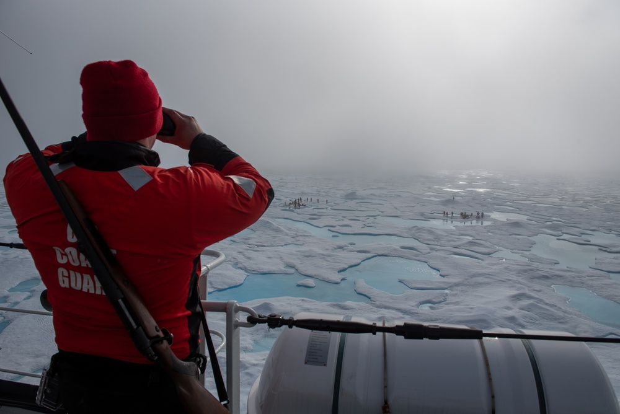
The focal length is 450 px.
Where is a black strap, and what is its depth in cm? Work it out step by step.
Pixel: (210, 343)
Endpoints: (194, 259), (226, 406)
Apparent size = sqrt((226 - 194)^2 + (406 - 259)^2) = 150 px
True size ≈ 51.5 cm
Distance from the camera = focal length * true size / apparent size = 450 * 51.5 / 150 = 154.5 cm
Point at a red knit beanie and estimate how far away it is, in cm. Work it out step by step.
Pixel: (119, 101)
Endpoints: (86, 65), (150, 136)
Apparent size = sqrt((150 - 86)^2 + (136 - 65)^2) = 96 px
True size ≈ 25.9 cm
Distance from the camera = focal length * true size / apparent size = 450 * 25.9 / 96 = 121.4 cm
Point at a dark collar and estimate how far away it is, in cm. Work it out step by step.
Pixel: (107, 155)
Endpoints: (49, 158), (158, 155)
Apparent size = sqrt((158 - 49)^2 + (158 - 155)^2) = 109 px
True size ≈ 29.5 cm
Distance from the camera = focal length * true size / apparent size = 450 * 29.5 / 109 = 121.8 cm
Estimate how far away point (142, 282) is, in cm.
124.0
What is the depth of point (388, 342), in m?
1.735
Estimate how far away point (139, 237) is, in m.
1.195
